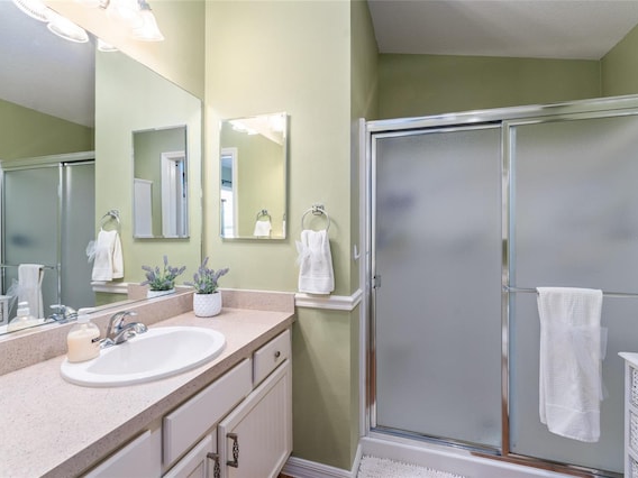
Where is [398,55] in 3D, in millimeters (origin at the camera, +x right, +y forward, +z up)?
(627, 2703, 1454)

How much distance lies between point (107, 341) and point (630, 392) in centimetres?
216

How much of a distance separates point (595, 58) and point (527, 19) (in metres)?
0.78

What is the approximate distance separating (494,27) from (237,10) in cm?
159

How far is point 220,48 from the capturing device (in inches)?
74.1

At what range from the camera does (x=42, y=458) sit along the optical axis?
0.69 m

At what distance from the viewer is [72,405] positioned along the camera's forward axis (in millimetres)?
869

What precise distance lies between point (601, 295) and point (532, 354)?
0.42 meters

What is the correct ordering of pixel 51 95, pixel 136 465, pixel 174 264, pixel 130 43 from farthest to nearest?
1. pixel 174 264
2. pixel 130 43
3. pixel 51 95
4. pixel 136 465

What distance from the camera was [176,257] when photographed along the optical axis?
177 centimetres

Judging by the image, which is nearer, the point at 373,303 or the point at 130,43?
the point at 130,43

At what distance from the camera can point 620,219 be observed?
1615mm

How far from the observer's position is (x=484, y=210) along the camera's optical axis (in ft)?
5.92

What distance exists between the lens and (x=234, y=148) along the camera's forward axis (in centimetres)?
185

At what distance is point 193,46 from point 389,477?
2.49 metres

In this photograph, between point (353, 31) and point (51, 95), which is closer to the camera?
point (51, 95)

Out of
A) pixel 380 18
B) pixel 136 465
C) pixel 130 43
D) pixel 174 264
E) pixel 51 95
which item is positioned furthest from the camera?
pixel 380 18

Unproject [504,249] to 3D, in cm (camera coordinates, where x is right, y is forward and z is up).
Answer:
(96, 175, -5)

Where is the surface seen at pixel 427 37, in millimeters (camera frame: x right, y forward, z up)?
(756, 2382, 1408)

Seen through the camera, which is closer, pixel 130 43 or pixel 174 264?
pixel 130 43

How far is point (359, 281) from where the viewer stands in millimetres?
1913

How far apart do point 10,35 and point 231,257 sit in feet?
3.90

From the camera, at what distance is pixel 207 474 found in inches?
42.8
